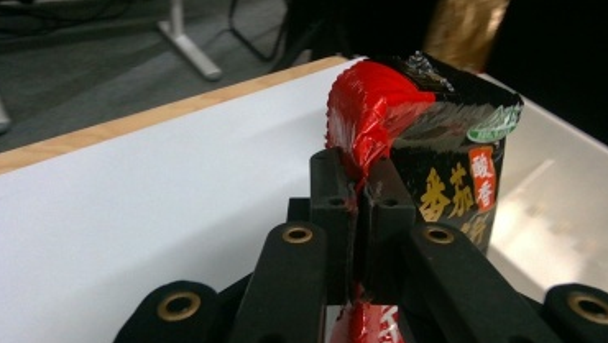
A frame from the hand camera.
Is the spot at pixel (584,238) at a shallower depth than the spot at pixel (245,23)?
Yes.
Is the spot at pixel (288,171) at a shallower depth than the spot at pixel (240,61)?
Yes.
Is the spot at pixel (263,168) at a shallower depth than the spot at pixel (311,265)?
No.
